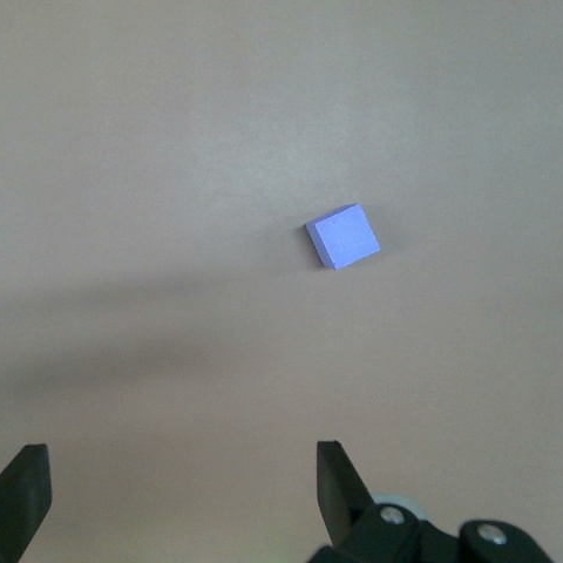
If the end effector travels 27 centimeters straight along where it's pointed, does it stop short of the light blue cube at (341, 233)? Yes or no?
yes
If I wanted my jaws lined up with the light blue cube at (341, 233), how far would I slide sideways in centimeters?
right 16.3 centimeters
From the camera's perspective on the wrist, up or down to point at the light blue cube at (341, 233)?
up
